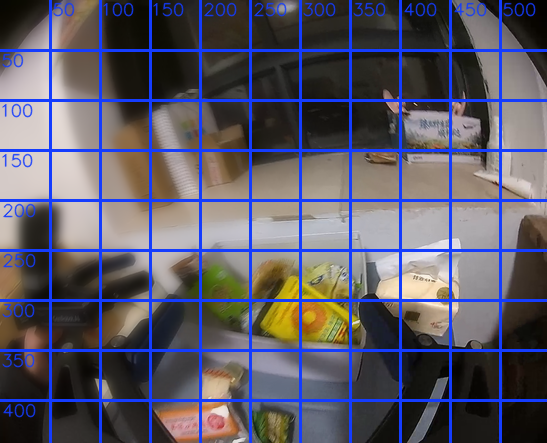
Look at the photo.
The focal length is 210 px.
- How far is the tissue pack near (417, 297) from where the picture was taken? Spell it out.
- Twenty-three centimetres.
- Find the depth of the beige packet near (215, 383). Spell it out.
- Twenty-five centimetres.
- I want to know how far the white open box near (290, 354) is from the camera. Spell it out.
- Twenty-one centimetres.
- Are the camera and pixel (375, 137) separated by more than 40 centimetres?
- Yes.
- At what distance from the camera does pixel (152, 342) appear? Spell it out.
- Seven centimetres.
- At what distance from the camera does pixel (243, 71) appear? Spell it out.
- Seventy centimetres.
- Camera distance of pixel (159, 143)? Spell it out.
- Seventy-one centimetres.
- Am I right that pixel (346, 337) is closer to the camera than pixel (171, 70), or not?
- Yes.
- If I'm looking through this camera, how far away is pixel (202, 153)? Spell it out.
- Seventy-six centimetres.
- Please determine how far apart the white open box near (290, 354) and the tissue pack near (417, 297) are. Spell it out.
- Nineteen centimetres.
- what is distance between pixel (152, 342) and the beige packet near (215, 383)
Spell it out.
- Twenty-five centimetres.
